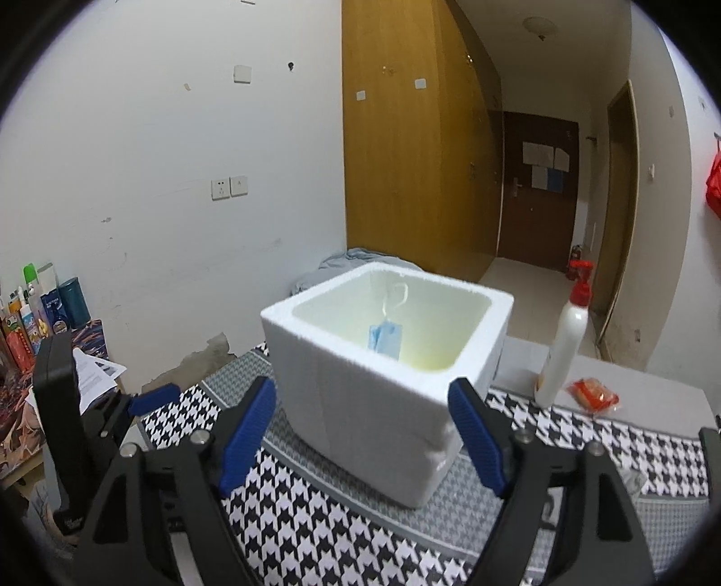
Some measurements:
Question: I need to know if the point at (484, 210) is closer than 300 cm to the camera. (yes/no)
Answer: Yes.

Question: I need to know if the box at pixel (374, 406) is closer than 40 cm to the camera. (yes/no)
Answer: Yes.

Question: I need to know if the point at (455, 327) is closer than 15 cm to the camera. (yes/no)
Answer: No.

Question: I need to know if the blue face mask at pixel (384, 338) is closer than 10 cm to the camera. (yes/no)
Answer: No.

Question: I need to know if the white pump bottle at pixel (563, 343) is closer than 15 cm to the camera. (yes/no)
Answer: No.

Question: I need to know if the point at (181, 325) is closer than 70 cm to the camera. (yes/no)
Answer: No.

